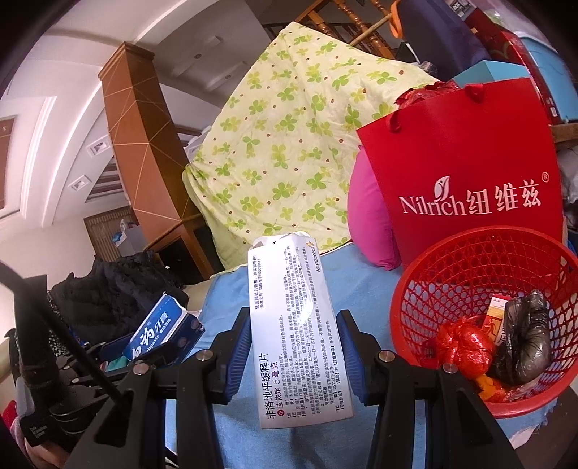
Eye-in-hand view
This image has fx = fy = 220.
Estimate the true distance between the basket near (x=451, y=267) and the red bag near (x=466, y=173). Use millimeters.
129 mm
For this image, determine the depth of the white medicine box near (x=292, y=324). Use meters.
0.098 m
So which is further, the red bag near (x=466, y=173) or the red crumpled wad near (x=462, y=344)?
the red bag
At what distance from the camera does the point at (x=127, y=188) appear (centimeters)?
119.0 cm
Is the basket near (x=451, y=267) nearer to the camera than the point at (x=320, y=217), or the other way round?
the basket near (x=451, y=267)
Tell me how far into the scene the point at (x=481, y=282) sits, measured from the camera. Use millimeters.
230 mm
